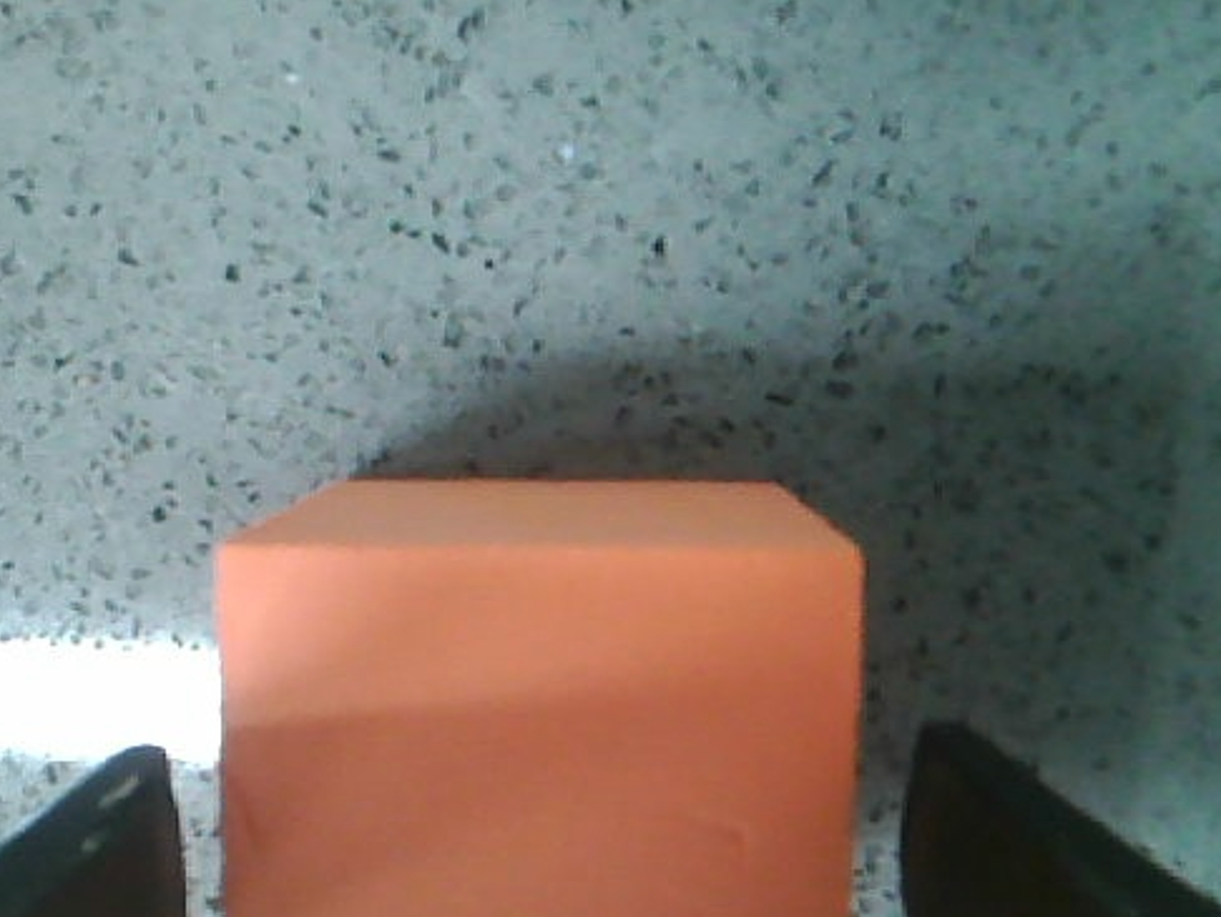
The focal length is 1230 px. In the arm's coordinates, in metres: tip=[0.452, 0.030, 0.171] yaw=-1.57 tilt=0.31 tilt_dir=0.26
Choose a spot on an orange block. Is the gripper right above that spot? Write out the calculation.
Orange block: pixel (538, 719)
Going straight down, the gripper lands at: (572, 827)
Offset right in the picture: about -0.003 m
Offset up in the picture: about 0.010 m
Picture right, in the arm's axes = (cos(yaw), sin(yaw)) = (cos(-1.57), sin(-1.57)) = (0.001, -1.000)
Picture up, in the arm's axes = (-sin(yaw), cos(yaw)) = (1.000, 0.001)
Move = offset right * picture right + offset up * picture up = -0.003 * (0.001, -1.000) + 0.010 * (1.000, 0.001) = (0.010, 0.003) m
Target = tip + move = (0.452, 0.030) + (0.010, 0.003) = (0.462, 0.033) m
Distance to move = sqrt(0.010^2 + 0.003^2) = 0.010 m
Lined up (within 0.02 m)? 0.010 < 0.02, so yes
